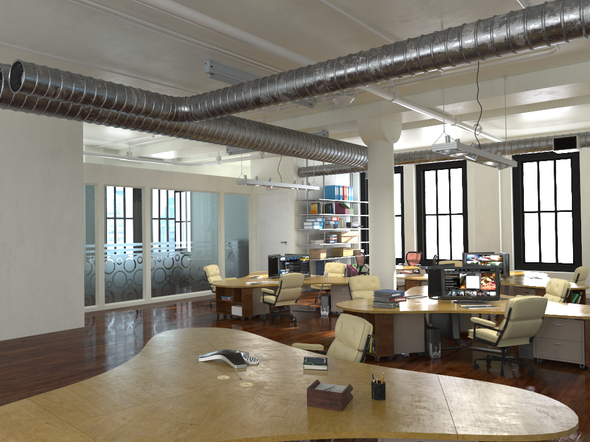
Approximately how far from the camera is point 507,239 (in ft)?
53.6

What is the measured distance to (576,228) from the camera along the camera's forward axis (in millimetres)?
15643

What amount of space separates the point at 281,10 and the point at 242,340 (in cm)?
378

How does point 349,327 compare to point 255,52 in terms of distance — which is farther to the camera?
point 255,52

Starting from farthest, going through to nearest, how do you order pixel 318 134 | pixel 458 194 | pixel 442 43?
1. pixel 458 194
2. pixel 318 134
3. pixel 442 43

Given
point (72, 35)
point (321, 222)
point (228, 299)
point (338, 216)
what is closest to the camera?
point (72, 35)

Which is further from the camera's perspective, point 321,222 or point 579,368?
point 321,222

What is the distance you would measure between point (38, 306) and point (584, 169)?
14041 millimetres

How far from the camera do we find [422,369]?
737 cm

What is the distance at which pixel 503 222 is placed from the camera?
53.8 feet

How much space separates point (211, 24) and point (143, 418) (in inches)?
157

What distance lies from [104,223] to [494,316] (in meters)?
8.80

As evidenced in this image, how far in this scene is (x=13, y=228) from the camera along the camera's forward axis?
27.7 ft

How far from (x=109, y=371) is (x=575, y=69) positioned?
336 inches

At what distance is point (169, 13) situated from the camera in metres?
4.92

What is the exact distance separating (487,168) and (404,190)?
2563 mm

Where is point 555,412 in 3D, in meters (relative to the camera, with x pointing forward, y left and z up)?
(3.59, -1.57, -1.19)

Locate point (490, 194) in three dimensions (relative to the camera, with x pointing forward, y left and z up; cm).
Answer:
(1635, -550, 76)

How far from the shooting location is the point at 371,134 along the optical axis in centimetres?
1116

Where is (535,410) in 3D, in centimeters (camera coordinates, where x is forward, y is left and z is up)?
(361, -147, -119)

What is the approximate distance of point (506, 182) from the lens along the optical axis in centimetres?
1637

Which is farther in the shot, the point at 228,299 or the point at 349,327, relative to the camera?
the point at 228,299

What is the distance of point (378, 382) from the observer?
12.2ft
